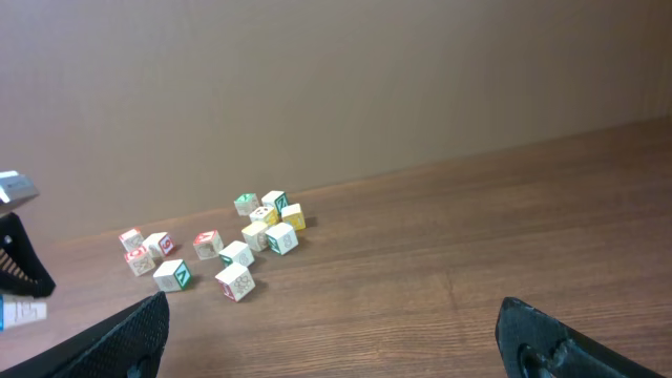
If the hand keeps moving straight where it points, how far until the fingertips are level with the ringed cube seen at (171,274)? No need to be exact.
About 28 centimetres.

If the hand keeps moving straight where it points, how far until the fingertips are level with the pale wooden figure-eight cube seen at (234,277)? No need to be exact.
About 24 centimetres.

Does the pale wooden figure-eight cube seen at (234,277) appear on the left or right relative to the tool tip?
Left.

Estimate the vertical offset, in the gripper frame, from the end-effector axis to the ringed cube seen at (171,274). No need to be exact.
Down 21 centimetres.

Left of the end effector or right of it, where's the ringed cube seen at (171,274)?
Left.

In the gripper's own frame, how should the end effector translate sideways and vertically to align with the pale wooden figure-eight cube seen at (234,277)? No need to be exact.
Left 12 centimetres; down 19 centimetres.

